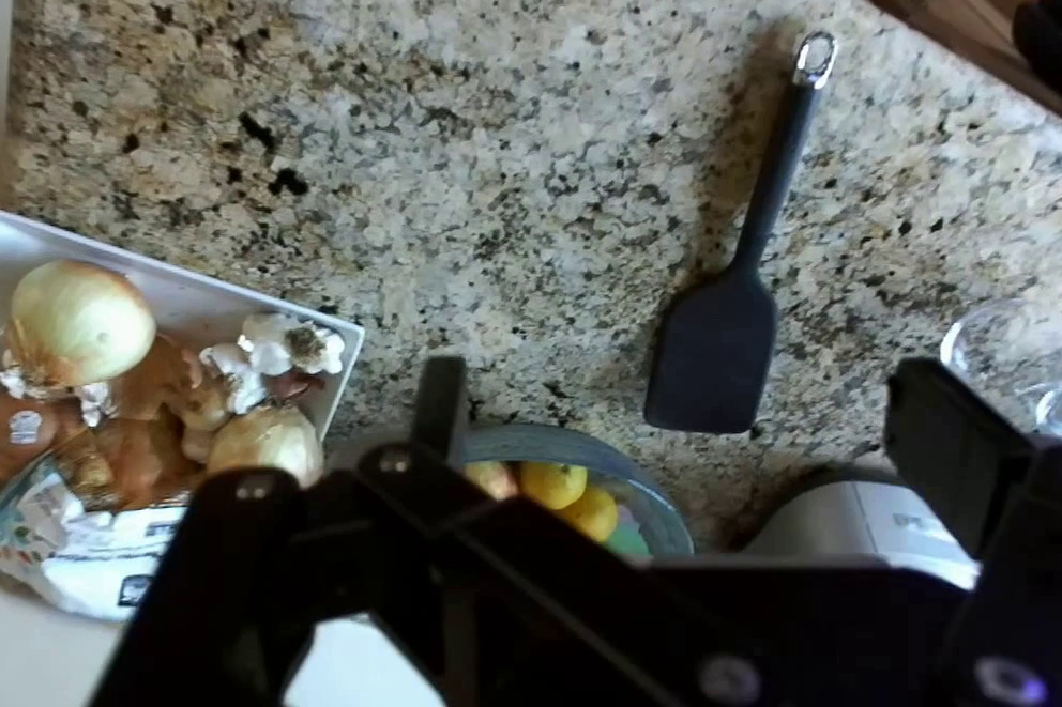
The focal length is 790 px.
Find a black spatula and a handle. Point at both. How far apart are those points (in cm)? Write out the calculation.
Black spatula: at (718, 328), depth: about 61.6 cm
Handle: at (818, 45), depth: about 47.0 cm
Offset across the image: about 17.3 cm
Depth offset = 61.6 - 47.0 = 14.6 cm
Distance = sqrt(offset across the image^2 + depth offset^2) = sqrt(17.3^2 + 14.6^2) = 22.6 cm
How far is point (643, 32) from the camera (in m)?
0.475
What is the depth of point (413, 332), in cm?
64.5
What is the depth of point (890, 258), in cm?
58.3
